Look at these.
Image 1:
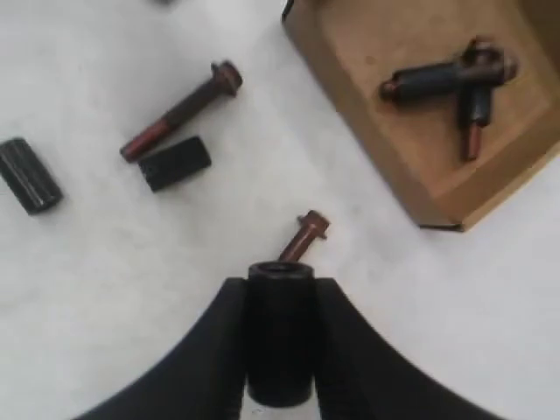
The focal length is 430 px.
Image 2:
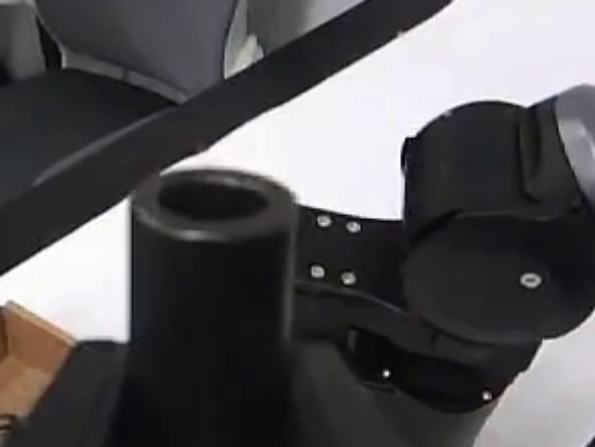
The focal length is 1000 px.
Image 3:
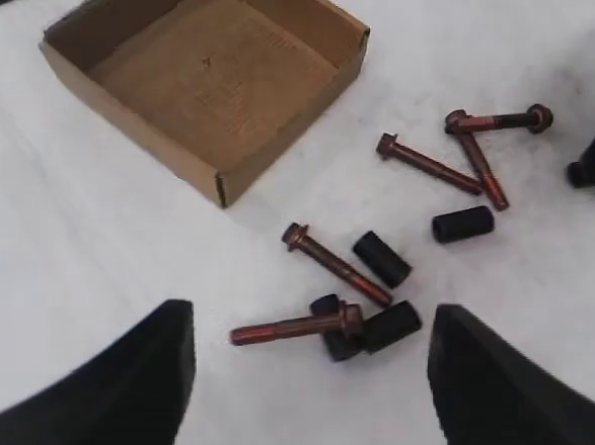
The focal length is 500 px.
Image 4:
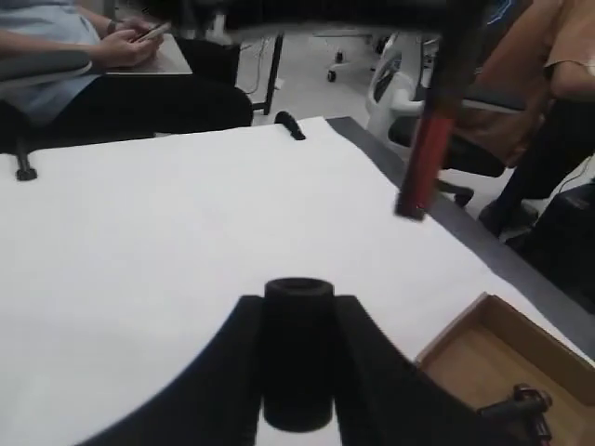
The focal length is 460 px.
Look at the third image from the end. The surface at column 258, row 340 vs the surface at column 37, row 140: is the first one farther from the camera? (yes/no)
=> No.
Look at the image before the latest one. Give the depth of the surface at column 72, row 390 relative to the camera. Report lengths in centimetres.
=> The camera is separated from the surface at column 72, row 390 by 7.9cm.
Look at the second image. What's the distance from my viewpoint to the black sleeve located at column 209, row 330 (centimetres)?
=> The z-distance from the camera to the black sleeve located at column 209, row 330 is 10.1cm.
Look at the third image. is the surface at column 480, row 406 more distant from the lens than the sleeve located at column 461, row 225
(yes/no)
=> No.
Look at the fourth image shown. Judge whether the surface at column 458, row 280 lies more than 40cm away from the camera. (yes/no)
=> Yes.
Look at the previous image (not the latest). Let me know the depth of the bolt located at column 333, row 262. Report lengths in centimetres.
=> Relative to the camera, the bolt located at column 333, row 262 sits at a depth of 28.9cm.
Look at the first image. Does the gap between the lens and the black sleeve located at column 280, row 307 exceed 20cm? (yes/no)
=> No.
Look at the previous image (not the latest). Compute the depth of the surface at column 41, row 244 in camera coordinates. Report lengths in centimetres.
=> The estimated depth of the surface at column 41, row 244 from the camera is 29.9cm.
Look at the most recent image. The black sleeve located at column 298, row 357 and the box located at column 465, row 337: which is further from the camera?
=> From the camera's viewpoint, the farther of the black sleeve located at column 298, row 357 and the box located at column 465, row 337 is the box.
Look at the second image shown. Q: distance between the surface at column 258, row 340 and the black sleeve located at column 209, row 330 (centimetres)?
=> distance from the surface at column 258, row 340 to the black sleeve located at column 209, row 330 is roughly 0.5cm
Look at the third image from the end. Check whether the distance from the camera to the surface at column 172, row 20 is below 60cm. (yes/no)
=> No.
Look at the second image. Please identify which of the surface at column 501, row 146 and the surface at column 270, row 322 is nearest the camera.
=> Between the surface at column 501, row 146 and the surface at column 270, row 322, the one that comes first in depth is the surface at column 270, row 322.
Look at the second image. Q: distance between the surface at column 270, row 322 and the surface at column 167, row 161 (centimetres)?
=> The surface at column 270, row 322 and the surface at column 167, row 161 sit about 66.3cm from each other.
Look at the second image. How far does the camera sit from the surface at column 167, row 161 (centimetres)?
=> The surface at column 167, row 161 lies at roughly 75.7cm from the camera.
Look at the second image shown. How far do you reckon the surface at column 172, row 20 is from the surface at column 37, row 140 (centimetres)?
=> The real-world distance between the surface at column 172, row 20 and the surface at column 37, row 140 is approximately 28.2cm.
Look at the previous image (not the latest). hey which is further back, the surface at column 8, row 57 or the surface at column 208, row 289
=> Comparing the surface at column 208, row 289 and the surface at column 8, row 57, the more distant object is the surface at column 8, row 57.
